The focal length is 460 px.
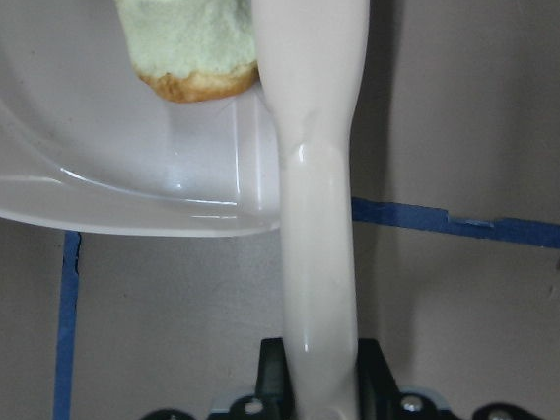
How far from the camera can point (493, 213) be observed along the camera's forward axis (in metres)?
0.190

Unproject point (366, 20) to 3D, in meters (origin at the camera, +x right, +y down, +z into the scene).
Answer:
(0.026, -0.058, 0.139)

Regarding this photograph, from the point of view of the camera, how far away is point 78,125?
0.212 metres

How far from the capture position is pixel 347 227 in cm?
14.0

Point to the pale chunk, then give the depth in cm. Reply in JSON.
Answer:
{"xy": [189, 40], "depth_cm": 18.2}

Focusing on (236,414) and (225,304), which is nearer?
(236,414)

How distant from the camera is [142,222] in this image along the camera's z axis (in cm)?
20.5

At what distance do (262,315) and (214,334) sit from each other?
2.6 cm

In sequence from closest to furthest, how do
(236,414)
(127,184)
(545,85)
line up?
(236,414)
(545,85)
(127,184)

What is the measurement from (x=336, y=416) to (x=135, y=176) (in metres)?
0.134

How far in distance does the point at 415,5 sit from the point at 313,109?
88 mm

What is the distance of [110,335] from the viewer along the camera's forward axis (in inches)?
9.17

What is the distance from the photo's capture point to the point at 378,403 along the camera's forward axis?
123 mm

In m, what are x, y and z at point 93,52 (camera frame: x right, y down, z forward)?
(-0.087, -0.073, 0.212)

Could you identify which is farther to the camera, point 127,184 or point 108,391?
point 108,391

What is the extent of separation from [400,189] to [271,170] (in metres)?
0.056

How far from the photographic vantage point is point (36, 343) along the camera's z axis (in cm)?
24.2

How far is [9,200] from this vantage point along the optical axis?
20.0 centimetres
